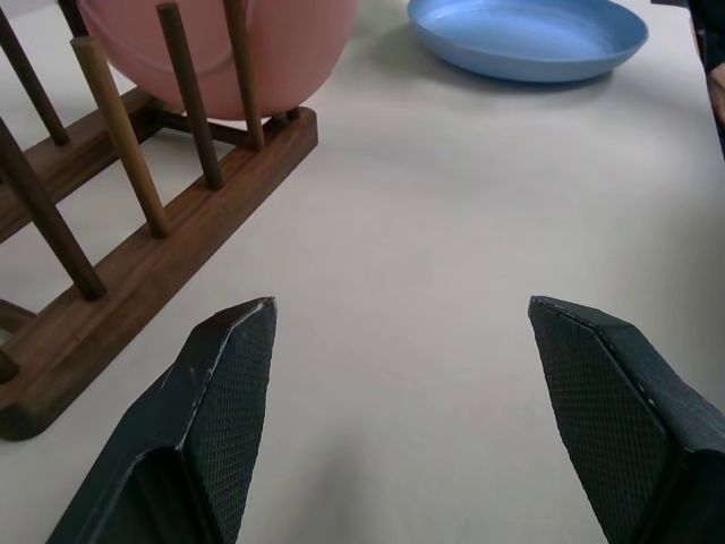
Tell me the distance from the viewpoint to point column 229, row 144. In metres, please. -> Around 0.262 m
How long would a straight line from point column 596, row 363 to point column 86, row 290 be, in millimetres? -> Around 164 mm
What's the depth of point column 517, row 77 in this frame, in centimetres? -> Around 31.9 cm
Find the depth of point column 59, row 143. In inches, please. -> Around 9.2 in
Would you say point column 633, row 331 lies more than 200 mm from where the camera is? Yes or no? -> No
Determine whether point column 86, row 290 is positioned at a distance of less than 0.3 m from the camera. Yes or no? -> Yes
